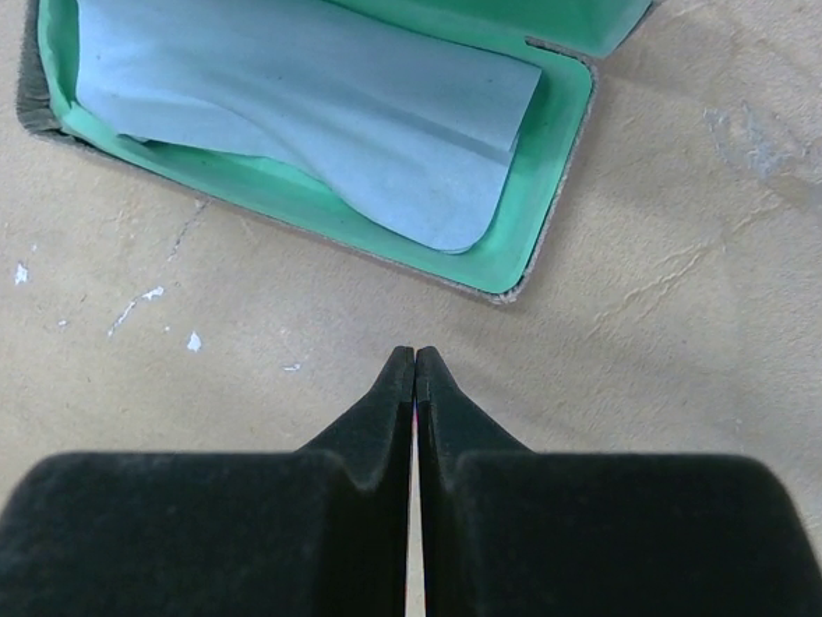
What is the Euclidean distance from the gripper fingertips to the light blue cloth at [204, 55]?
107 millimeters.
